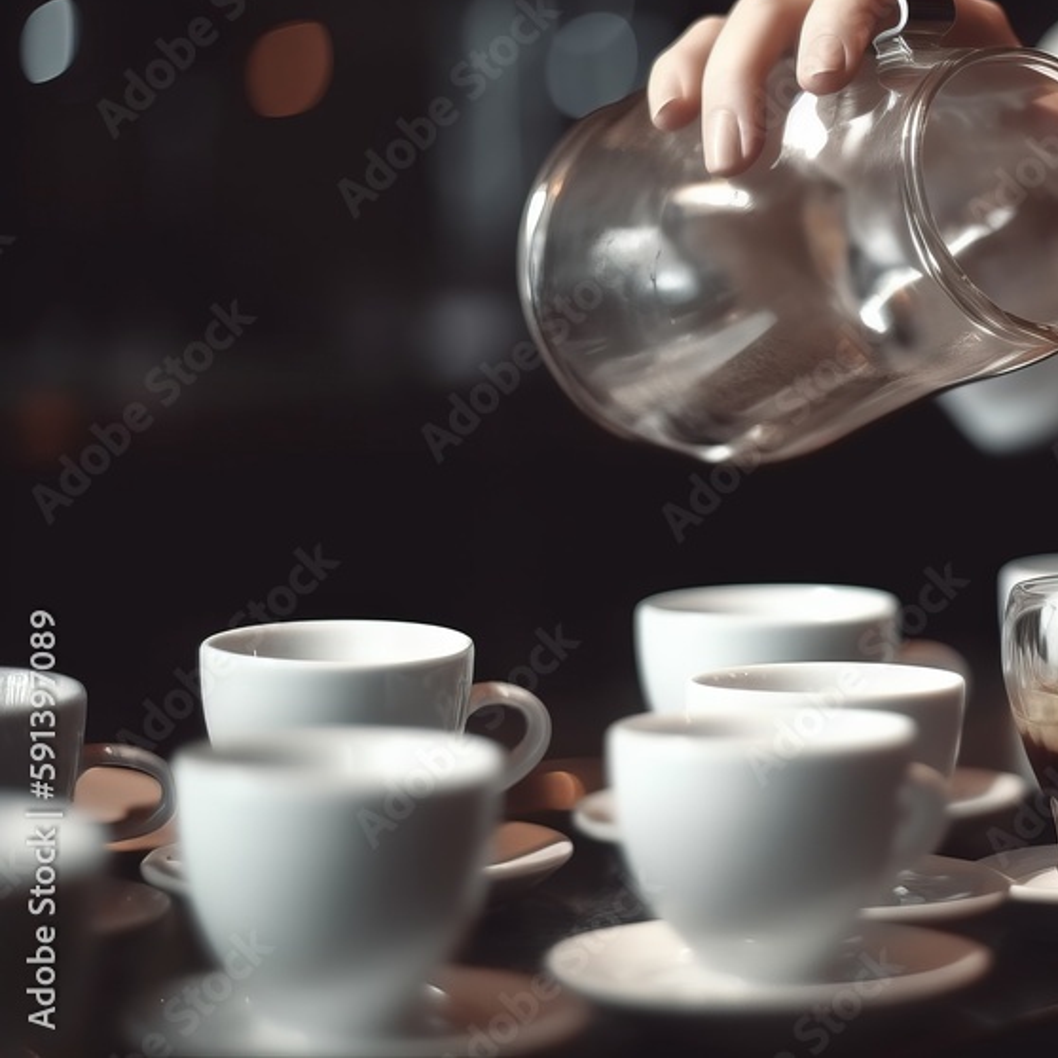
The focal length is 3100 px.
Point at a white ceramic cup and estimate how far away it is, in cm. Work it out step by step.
Position in the image: (357, 683)
Edges: (198, 660), (543, 706)
Span in pixels = √((543 - 198)² + (706 - 660)²) = 348 px
Actual span ≈ 9.3 cm
Distance from the camera = focal length × actual span / span in pixels = 3100 × 9.3 / 348 = 82.8 cm
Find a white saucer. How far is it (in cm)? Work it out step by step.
Position in the image: (719, 994)
Edges: (548, 971), (992, 964)
Span in pixels = √((992 - 548)² + (971 - 964)²) = 444 px
Actual span ≈ 10.5 cm
Distance from the camera = focal length × actual span / span in pixels = 3100 × 10.5 / 444 = 73.3 cm
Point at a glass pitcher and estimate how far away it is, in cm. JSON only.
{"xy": [833, 247], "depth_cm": 88.7}
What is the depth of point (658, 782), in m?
0.73
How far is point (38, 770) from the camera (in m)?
0.80
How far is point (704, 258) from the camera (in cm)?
89.9
